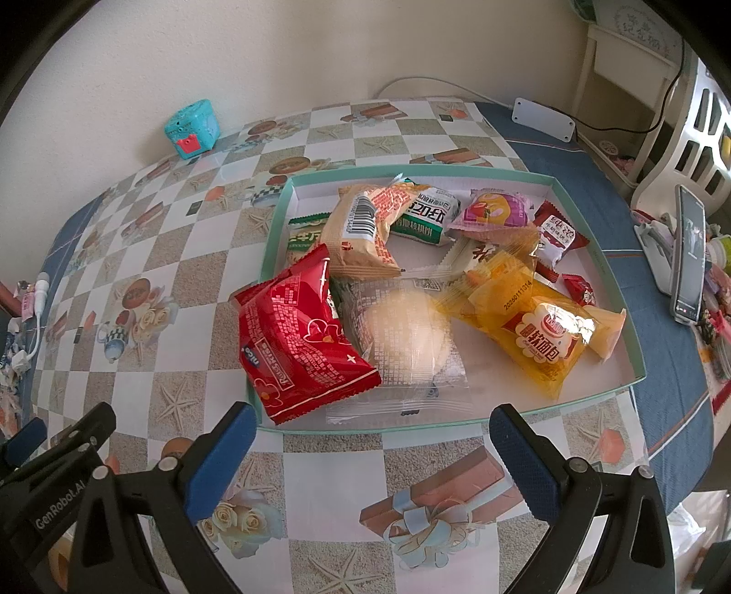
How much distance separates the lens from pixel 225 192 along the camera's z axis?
0.296 metres

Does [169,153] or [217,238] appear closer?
[217,238]

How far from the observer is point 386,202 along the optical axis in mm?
190

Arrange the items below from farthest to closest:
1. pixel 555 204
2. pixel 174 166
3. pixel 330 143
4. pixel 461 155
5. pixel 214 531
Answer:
pixel 174 166 → pixel 330 143 → pixel 461 155 → pixel 555 204 → pixel 214 531

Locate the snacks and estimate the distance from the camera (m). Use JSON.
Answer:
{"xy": [306, 334], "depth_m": 0.138}

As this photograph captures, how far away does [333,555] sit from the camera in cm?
13.1

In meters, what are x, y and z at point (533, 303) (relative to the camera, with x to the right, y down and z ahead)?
(0.085, -0.010, 0.129)

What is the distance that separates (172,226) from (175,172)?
179 millimetres

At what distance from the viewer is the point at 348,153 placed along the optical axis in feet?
1.009

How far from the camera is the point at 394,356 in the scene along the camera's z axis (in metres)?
0.147

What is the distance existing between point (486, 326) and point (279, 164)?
0.320 m

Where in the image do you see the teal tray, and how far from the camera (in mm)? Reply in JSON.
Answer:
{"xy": [594, 242], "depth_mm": 197}

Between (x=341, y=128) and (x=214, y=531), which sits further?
(x=341, y=128)

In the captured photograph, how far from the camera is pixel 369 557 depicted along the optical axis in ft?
0.424

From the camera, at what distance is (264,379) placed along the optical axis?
137 millimetres

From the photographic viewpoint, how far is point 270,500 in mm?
152

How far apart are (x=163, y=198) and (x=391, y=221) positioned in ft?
1.245

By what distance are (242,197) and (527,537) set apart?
16.57 inches

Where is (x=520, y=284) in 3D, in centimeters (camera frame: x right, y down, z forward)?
(7.9, -2.0, 13.3)
